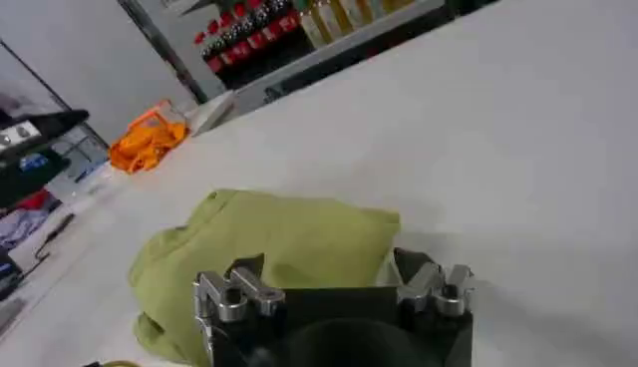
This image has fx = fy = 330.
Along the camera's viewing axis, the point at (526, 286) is 185 mm out.
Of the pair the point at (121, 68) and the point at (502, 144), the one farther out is the point at (121, 68).
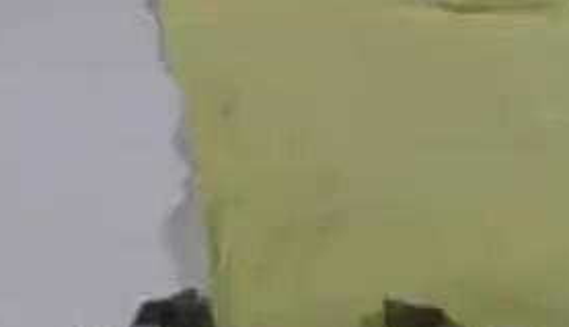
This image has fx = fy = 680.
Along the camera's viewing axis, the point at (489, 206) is 312 mm out.
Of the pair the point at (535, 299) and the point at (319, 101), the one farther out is the point at (319, 101).
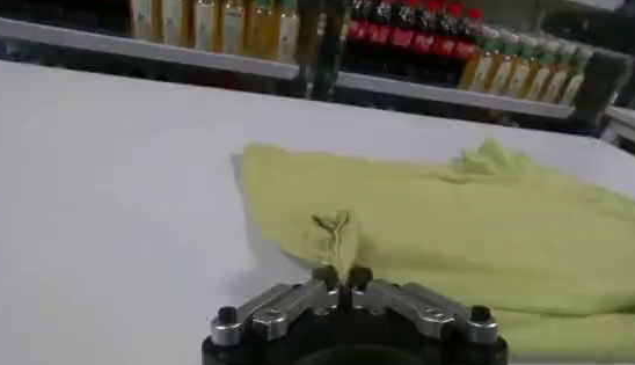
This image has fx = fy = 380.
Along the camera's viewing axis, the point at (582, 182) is 511 mm out.
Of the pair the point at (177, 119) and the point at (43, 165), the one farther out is the point at (177, 119).
